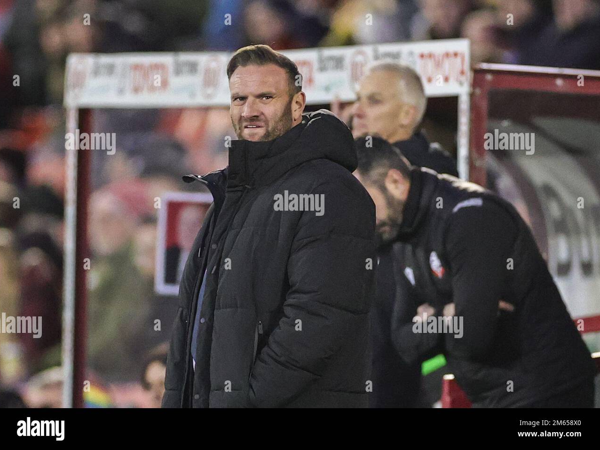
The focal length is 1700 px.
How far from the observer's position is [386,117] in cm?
699

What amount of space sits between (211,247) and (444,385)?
7.87ft

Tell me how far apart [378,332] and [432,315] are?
0.98ft

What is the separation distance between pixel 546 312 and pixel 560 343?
133 mm

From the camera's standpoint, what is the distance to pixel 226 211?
4.64m

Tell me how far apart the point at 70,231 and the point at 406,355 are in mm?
2010

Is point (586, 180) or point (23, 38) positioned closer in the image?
point (586, 180)

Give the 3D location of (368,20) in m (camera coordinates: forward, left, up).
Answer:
(7.57, -0.30, 0.91)

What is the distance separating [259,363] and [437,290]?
2343 millimetres

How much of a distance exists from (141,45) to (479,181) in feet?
6.91

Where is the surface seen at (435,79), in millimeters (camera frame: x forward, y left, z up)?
(6942, -551, 594)

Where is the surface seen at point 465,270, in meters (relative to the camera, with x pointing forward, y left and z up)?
(6.47, -0.63, -0.17)

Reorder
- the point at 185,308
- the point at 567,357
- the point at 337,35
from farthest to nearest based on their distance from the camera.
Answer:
the point at 337,35, the point at 567,357, the point at 185,308

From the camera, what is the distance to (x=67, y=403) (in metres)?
7.97

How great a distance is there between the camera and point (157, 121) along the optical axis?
7.92 meters

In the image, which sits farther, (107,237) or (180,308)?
(107,237)

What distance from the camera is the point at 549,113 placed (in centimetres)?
695

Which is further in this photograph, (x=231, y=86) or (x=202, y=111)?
(x=202, y=111)

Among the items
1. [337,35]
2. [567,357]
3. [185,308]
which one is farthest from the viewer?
[337,35]

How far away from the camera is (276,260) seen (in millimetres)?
4437

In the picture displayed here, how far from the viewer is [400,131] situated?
6965 millimetres

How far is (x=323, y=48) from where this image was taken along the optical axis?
7.49 meters

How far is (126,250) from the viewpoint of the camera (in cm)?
796
